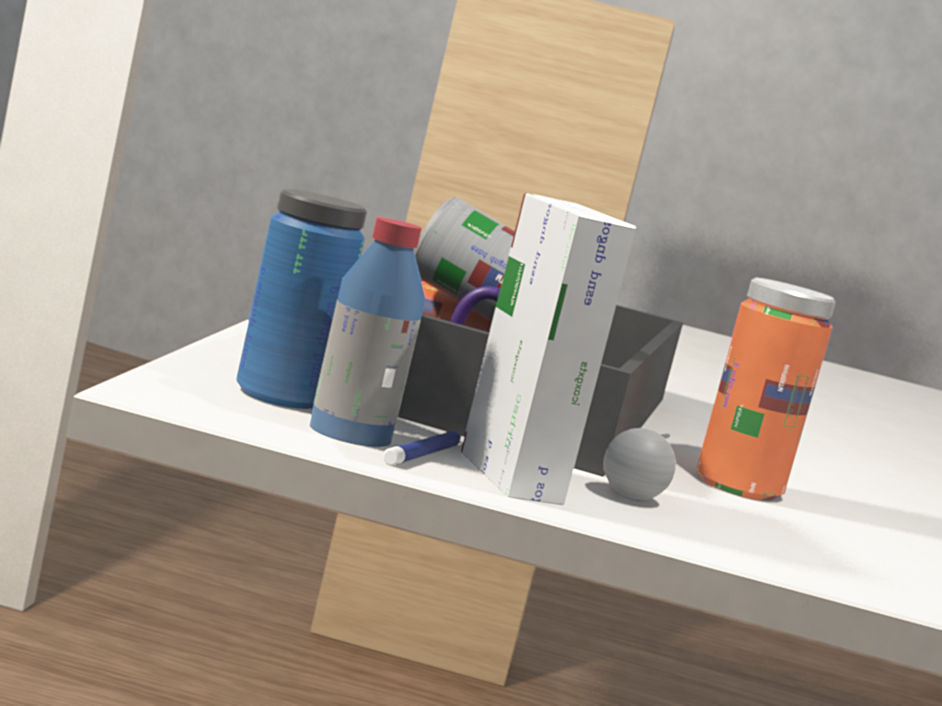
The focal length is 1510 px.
Input: What's the depth to the jar at pixel (765, 390)? Report lengths in centimeters.
Output: Looks like 106.7 centimetres.
Input: Give me the depth of the ball at pixel (639, 464). Report lengths in centimeters.
Output: Roughly 97.4 centimetres.
Input: Need depth of the point at (480, 531) from the camera. Report lengths in centimeters.
Output: I'd say 90.4 centimetres.
Input: How far away from the viewer does the pen at pixel (421, 448) sit? Report lengths in centimeters.
Output: I'd estimate 96.4 centimetres.
Input: Distance from camera to the point at (301, 70): does it exceed 1000 centimetres? Write 1 for yes and 0 for no.
Output: 0
Input: How far away does the box at pixel (545, 347) sit from the point where this was shot? Report lengths in centimeters.
Output: Roughly 91.1 centimetres.
Input: Work out how far the point at (224, 325) is from the camera's viewpoint. Report lengths in centimeters.
Output: The depth is 421.1 centimetres.
